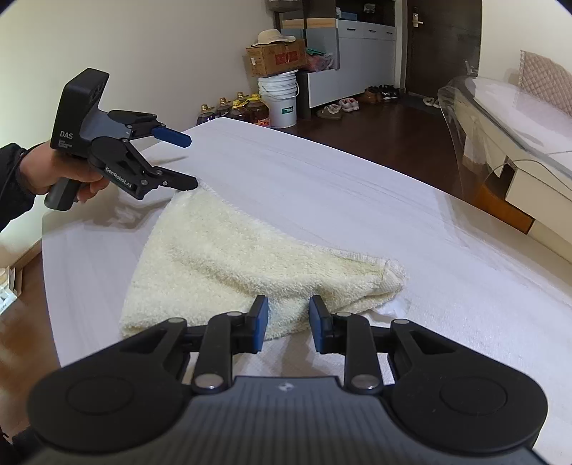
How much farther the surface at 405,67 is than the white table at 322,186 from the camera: 220.3 centimeters.
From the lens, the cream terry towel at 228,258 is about 20.9 centimeters away.
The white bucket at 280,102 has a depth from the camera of 182.3 centimeters.
